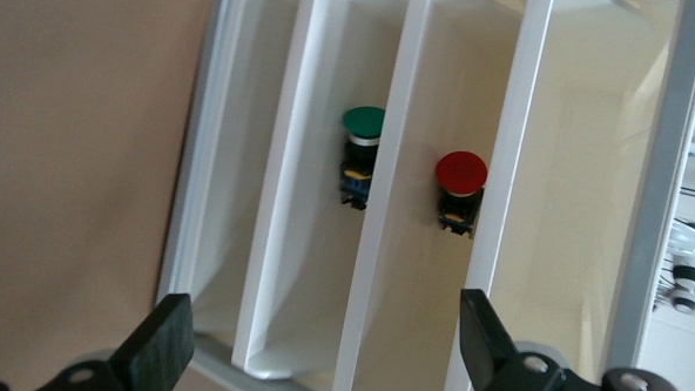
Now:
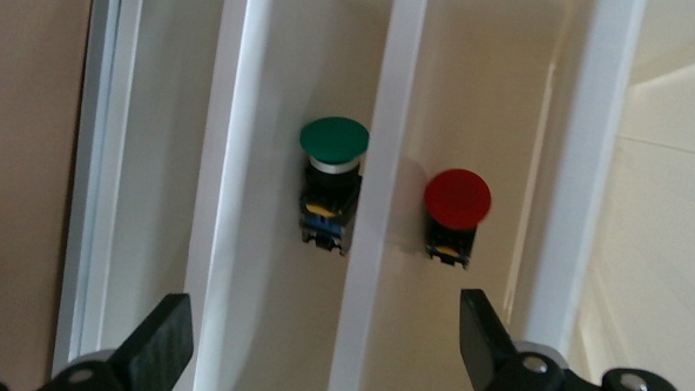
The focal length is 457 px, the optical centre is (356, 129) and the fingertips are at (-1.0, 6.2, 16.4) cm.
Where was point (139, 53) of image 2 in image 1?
[235, 58]
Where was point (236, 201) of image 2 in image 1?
[293, 172]
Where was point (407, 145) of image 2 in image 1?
[413, 132]
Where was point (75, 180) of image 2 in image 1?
[186, 147]
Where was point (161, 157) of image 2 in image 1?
[243, 134]
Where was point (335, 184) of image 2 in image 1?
[366, 155]
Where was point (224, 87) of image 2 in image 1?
[290, 85]
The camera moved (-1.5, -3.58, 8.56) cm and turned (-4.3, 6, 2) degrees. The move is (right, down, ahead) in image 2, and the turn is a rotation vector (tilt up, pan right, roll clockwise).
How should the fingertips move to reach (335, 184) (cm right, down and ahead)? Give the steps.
Match in image 1: (366, 155)
Lens distortion: small
With the camera's turn undone = (366, 155) rotated by (4.3, -6, -2) degrees = (318, 121)
Disparity in y = 121 - 184 = -63 px
Pixels from centre = 121 - 129 = -8 px
Depth = (focal length × move down - pixels from centre × move ahead) / disparity = (457 × (-3.58) - (-8) × 8.56) / (-63) = (-1636.06 - (-68.48)) / (-63) = -1567.58 / (-63) = 24.9 cm
Right of the camera = (x - centre x) × depth / focal length = (335 - 356) × 24.9 / 457 = -1.1 cm
Down from the camera = (y - centre y) × depth / focal length = (184 - 129) × 24.9 / 457 = 3.0 cm
From the fingertips = (right, down, depth) - fingertips = (-1.1, 3.0, 24.9) - (-1.0, 6.2, 16.4) = (-0.1, -3.2, 8.5) cm
Between the fingers? no
